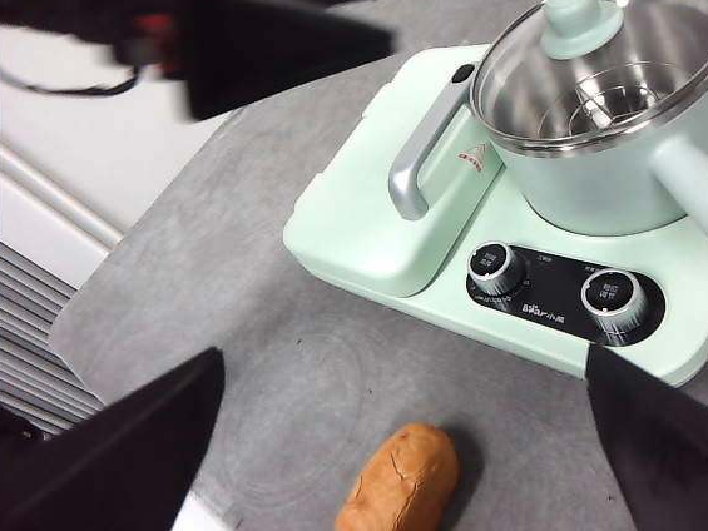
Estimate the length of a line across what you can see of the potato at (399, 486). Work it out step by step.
Actual size ≈ 5.6 cm
Opposite edges: (364, 468), (443, 508)
Size in pixels = √((443 − 364)² + (508 − 468)²) = 89 px
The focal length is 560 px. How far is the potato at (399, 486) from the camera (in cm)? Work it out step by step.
Distance from the camera = focal length × actual size ÷ size in pixels = 560 × 5.6 ÷ 89 = 35.2 cm
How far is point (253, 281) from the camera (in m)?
0.636
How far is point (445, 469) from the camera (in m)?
0.361
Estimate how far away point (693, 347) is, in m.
0.301
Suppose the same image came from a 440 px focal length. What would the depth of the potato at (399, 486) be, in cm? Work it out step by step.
Distance from the camera = focal length × actual size ÷ size in pixels = 440 × 5.6 ÷ 89 = 27.7 cm
